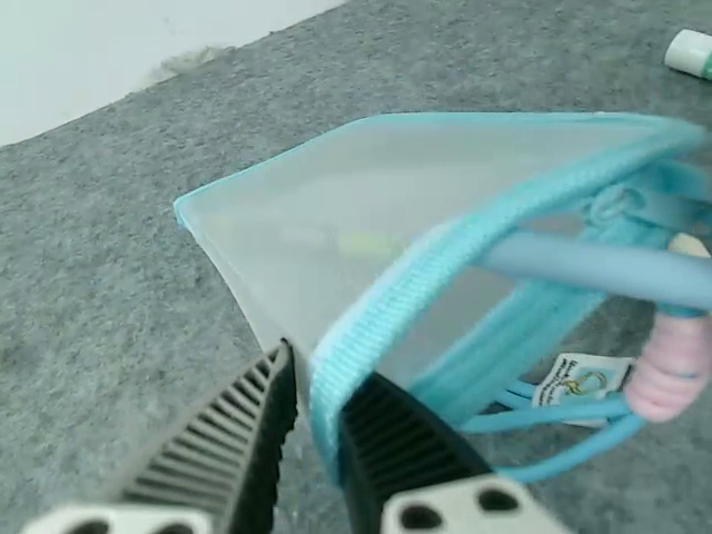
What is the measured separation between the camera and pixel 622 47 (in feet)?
1.029

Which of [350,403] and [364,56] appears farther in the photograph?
[364,56]

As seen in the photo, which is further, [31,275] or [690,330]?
[31,275]

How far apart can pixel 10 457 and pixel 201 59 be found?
0.318m

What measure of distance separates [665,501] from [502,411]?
5.7cm

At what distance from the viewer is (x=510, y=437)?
7.18 inches

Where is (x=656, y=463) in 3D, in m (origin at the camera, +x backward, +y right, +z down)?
(-0.168, 0.101, 0.065)

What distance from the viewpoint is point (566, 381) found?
0.629ft

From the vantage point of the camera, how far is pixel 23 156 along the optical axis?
37.9cm

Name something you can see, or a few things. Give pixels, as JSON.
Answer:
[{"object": "pouch", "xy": [334, 223]}]

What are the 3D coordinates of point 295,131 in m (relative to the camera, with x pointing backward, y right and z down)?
(-0.329, -0.038, -0.089)

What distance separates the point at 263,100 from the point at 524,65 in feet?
0.586

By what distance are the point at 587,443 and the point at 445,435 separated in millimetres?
109

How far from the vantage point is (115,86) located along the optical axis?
1.304 ft

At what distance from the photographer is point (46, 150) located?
37.8 centimetres

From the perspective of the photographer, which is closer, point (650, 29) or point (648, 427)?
point (648, 427)

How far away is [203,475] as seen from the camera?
0.081m

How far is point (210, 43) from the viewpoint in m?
0.406
